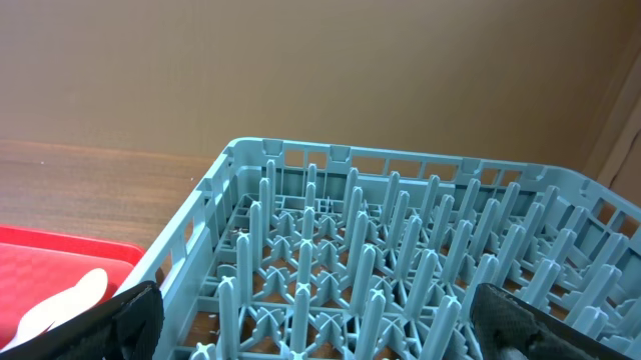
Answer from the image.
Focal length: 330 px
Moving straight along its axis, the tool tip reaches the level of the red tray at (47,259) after 202 mm.
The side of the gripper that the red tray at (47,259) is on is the left.
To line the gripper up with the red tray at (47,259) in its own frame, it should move 289 mm left and 149 mm down.
